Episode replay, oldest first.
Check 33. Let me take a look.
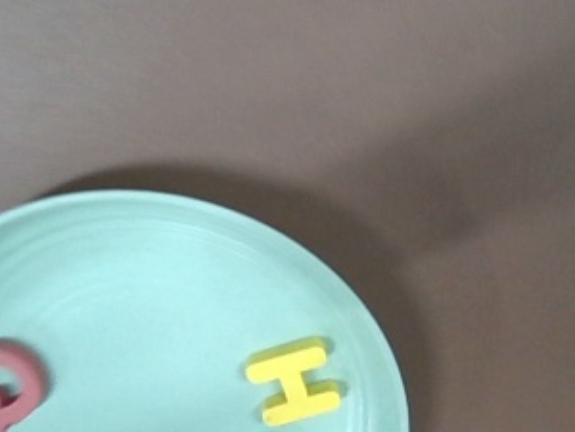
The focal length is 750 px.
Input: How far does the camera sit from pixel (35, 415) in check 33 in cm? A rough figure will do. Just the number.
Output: 30
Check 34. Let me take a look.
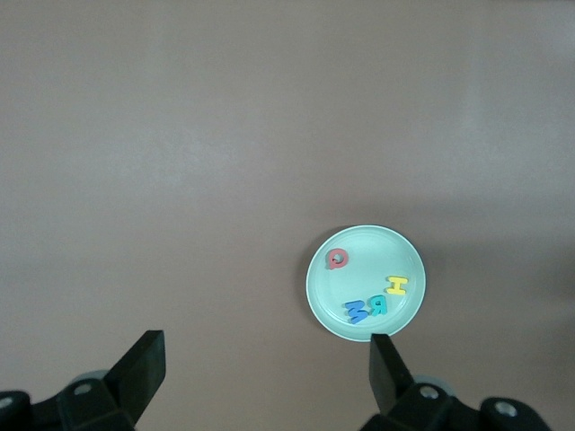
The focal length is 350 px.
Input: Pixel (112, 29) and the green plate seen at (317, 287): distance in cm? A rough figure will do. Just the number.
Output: 54
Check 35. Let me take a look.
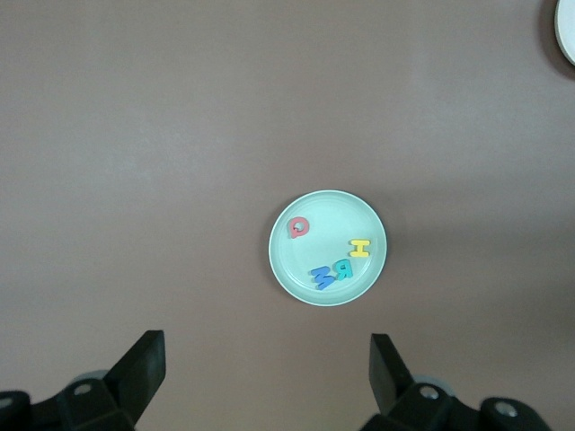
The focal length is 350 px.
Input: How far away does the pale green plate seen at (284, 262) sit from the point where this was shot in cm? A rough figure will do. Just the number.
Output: 60
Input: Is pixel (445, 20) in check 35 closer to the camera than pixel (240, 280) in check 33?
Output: no
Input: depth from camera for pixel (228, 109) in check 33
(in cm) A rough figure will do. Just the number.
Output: 26
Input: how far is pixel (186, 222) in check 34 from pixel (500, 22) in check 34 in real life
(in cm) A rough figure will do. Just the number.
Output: 61
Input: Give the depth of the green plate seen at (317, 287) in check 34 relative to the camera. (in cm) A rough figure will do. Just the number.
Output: 59
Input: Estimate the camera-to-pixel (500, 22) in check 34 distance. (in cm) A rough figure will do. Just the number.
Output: 56
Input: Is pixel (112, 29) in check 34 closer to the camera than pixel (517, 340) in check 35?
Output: yes
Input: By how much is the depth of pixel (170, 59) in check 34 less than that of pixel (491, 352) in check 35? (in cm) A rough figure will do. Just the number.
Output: 9
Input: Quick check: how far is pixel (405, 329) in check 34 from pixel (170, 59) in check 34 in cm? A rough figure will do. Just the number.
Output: 60
